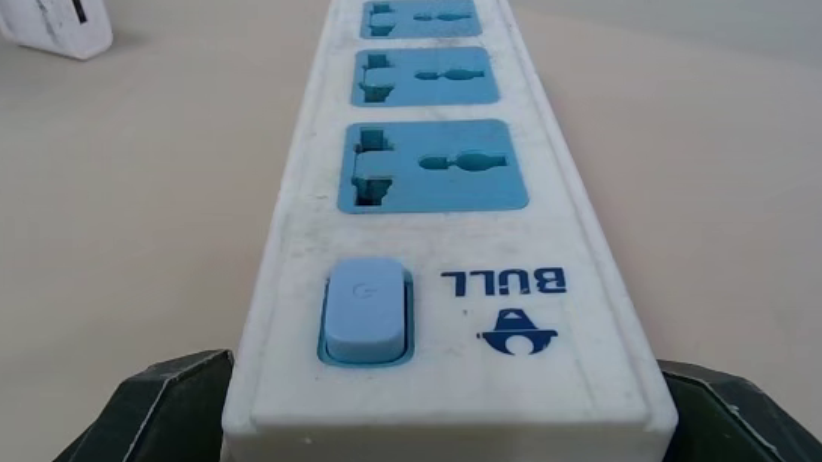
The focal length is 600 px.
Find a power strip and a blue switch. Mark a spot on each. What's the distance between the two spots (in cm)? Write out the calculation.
Power strip: pixel (445, 364), depth ~ 7.4 cm
Blue switch: pixel (365, 314), depth ~ 7.6 cm
Gap across the image ~ 1.2 cm
Depth gap = 7.6 - 7.4 = 0.2 cm
Total distance = sqrt(gap across the image**2 + depth gap**2) = sqrt(1.2**2 + 0.2**2) = 1.2 cm
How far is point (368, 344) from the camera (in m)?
0.073
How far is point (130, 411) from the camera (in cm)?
7.2
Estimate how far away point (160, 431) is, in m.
0.071
